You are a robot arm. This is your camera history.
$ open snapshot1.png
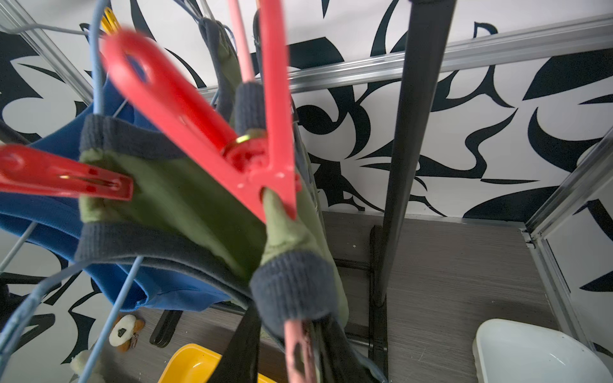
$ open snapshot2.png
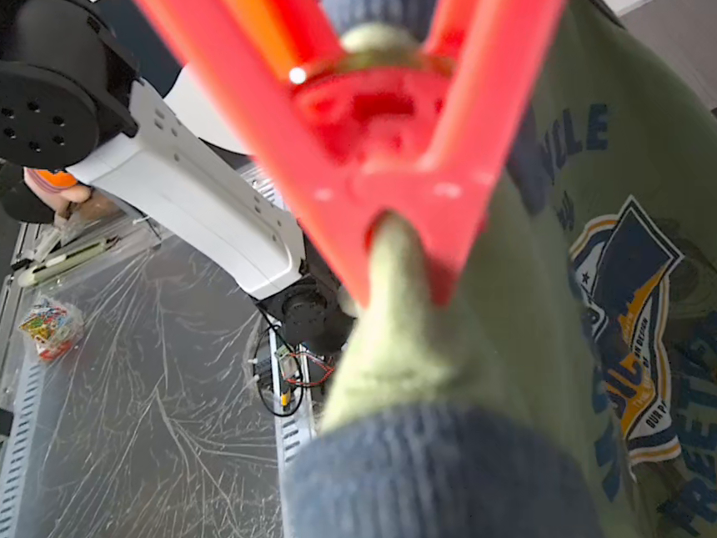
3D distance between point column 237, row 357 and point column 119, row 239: 13 inches.
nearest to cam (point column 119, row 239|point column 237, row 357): Point column 237, row 357.
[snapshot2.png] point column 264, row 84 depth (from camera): 2 inches.
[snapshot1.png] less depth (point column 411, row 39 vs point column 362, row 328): Point column 411, row 39.
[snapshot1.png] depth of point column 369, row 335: 18 inches.
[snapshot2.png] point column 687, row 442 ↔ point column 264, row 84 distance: 15 inches.
